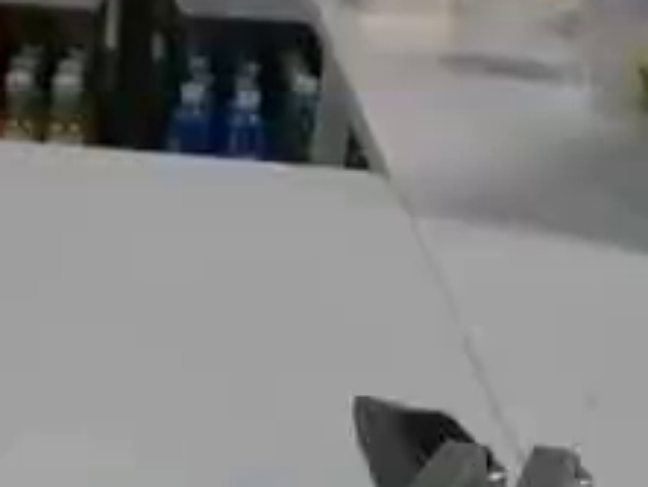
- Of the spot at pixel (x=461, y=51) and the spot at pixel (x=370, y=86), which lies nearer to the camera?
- the spot at pixel (x=370, y=86)
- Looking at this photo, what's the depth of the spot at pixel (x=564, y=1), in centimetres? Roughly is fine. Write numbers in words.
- one hundred nineteen centimetres
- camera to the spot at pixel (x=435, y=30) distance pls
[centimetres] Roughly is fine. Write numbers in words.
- one hundred two centimetres
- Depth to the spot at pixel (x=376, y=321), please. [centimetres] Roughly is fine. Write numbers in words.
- forty-eight centimetres
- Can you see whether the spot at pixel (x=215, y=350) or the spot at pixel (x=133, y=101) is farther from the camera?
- the spot at pixel (x=133, y=101)
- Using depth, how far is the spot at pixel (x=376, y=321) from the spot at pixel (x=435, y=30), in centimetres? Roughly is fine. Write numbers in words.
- sixty centimetres
